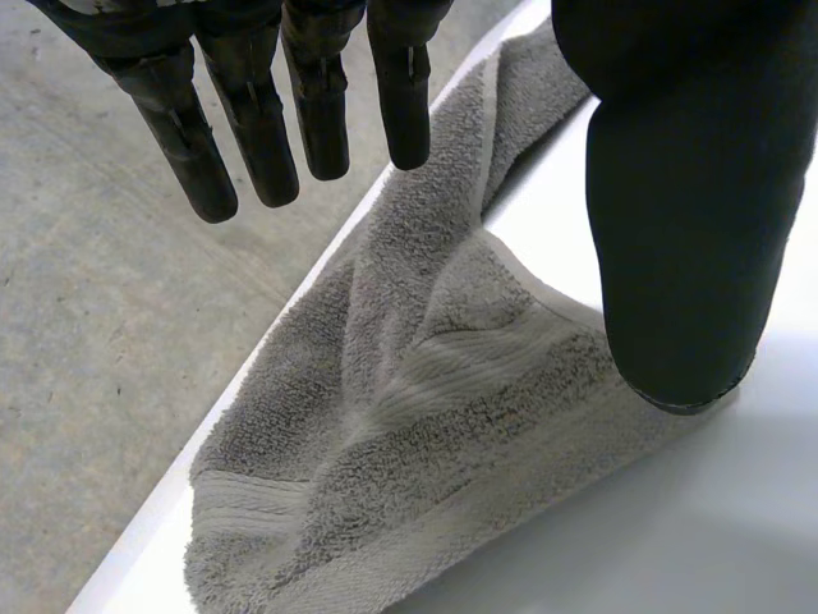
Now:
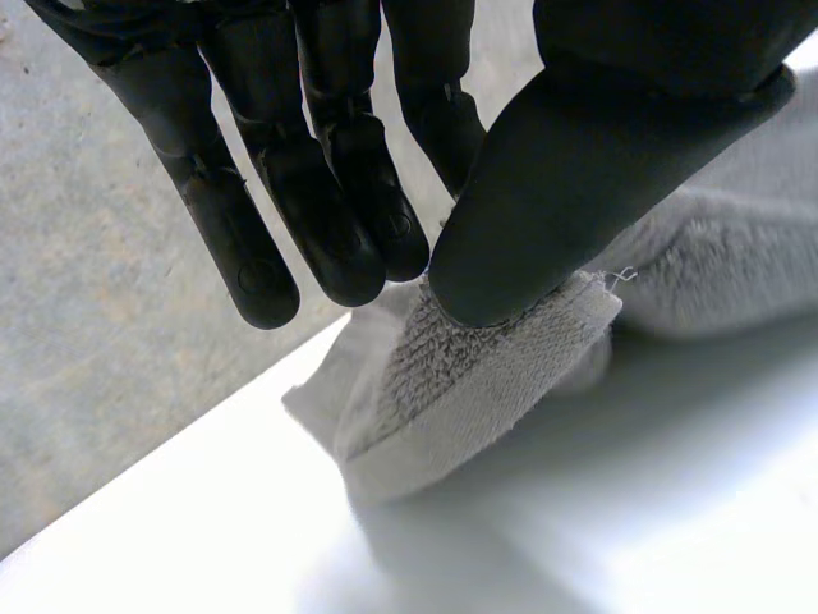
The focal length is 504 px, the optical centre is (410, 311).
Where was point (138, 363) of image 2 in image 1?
[53, 491]
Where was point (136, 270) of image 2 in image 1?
[15, 406]
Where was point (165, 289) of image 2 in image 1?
[53, 413]
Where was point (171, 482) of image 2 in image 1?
[114, 585]
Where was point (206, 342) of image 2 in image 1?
[114, 444]
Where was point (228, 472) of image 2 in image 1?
[156, 553]
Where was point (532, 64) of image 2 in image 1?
hidden
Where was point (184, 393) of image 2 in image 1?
[110, 499]
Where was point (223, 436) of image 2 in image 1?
[152, 523]
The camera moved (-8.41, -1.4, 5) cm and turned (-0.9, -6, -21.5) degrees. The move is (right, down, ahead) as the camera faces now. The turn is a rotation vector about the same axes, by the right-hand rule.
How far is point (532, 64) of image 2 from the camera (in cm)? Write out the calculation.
Match in image 1: hidden, so can't triangulate
Depth ≈ 73.1 cm
